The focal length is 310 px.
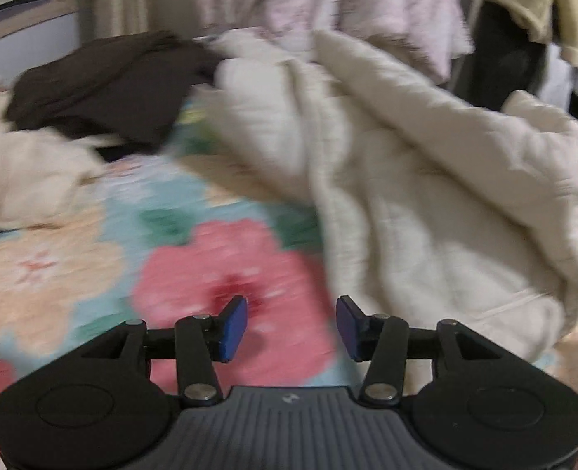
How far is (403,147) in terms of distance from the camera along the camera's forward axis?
27.2cm

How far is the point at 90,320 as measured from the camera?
199mm

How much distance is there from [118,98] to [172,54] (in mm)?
162

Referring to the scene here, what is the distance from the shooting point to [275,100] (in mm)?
281

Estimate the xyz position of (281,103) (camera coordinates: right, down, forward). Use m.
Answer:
(-0.008, -0.126, 0.281)

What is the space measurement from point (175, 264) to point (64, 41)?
1.151 m

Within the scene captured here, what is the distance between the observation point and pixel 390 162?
0.267 metres

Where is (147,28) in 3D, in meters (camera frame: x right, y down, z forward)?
(-0.567, -0.832, 0.952)

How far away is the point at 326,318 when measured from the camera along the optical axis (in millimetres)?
212

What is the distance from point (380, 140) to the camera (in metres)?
0.273

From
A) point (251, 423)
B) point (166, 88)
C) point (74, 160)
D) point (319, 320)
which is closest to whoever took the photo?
point (251, 423)

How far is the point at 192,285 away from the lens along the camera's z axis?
0.741 ft

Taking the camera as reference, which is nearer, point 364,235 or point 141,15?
point 364,235

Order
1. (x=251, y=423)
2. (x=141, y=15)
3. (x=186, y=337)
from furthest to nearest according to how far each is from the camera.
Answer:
(x=141, y=15), (x=186, y=337), (x=251, y=423)

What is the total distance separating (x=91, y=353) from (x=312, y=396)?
0.065 metres

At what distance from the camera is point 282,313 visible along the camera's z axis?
0.695 ft

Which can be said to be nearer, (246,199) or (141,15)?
(246,199)

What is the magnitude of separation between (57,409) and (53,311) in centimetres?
20.9

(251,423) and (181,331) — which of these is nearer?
(251,423)

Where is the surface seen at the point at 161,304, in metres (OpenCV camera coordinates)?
(-0.094, 0.051, 0.212)

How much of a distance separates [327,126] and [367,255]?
12.4cm

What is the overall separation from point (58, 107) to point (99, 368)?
358 millimetres

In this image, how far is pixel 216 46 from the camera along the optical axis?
0.565 meters
